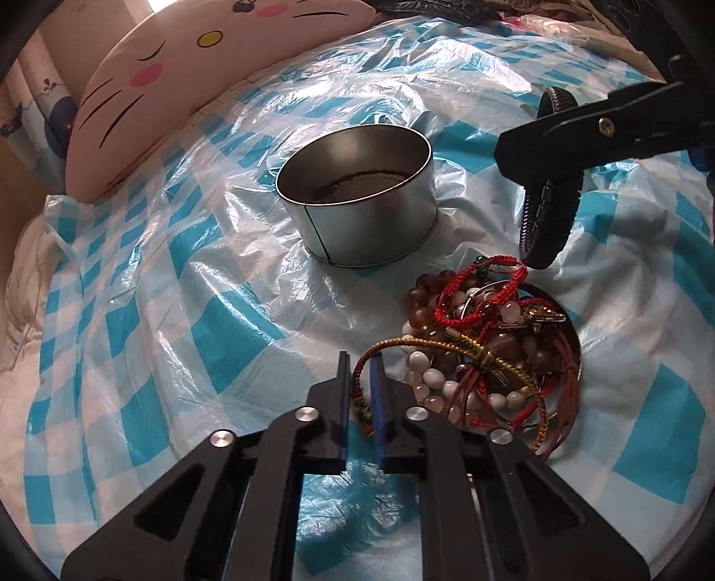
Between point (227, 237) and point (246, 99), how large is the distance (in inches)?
19.67

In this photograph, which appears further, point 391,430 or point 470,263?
point 470,263

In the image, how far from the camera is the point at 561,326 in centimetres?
9.5

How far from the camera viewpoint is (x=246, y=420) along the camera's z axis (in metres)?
0.123

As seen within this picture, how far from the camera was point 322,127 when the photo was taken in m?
0.261

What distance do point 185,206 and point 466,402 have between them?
1.122ft

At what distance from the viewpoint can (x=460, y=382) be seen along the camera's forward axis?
0.102 meters

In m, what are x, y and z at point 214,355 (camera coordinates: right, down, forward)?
(-0.084, 0.038, 0.146)

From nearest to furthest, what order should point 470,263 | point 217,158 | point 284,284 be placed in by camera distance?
point 470,263, point 284,284, point 217,158

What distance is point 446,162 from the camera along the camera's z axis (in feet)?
0.618

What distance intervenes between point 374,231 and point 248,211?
127 mm

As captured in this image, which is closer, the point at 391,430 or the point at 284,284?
the point at 391,430

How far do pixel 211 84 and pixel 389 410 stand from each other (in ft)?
2.739

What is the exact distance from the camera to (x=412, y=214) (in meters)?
0.144

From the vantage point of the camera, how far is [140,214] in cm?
35.7

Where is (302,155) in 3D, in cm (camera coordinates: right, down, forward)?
(-3.8, -9.7, 17.8)

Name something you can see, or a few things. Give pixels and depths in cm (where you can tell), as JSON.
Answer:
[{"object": "checked plastic sheet", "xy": [178, 322], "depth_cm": 16.6}, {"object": "yellow-green cord bracelet", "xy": [447, 346]}, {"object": "shallow dish", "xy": [576, 352], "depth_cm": 8.7}, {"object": "metal tin", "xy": [357, 201], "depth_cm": 12.6}]

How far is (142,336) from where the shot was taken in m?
0.173
